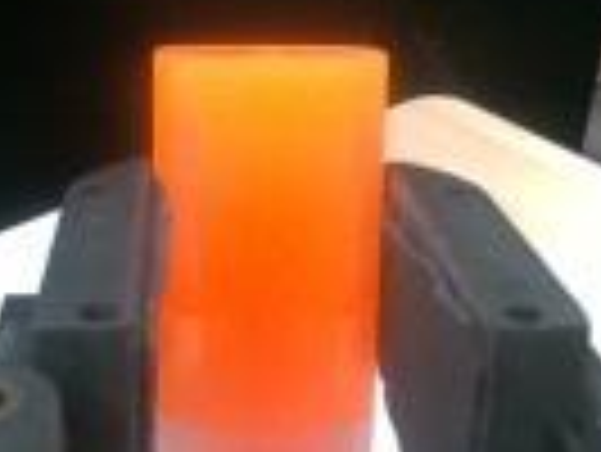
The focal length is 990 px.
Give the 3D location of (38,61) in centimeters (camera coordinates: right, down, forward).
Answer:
(-22.9, -14.4, 83.3)

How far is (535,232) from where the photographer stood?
49.3 centimetres

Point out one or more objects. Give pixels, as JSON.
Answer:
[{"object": "highlighter", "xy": [268, 390]}]

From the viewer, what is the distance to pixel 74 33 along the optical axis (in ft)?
2.769

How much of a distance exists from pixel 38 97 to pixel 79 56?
5.2 cm

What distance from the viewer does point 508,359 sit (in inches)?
2.78

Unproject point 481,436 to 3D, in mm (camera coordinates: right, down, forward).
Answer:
(13, 15, 73)

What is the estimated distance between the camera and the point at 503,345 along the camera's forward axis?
7.0 cm

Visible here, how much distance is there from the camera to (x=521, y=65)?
1.263m

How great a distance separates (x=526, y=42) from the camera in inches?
49.27

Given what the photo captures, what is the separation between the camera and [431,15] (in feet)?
3.715

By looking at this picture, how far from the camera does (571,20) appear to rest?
50.15 inches

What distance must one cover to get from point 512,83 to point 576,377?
123.9 cm
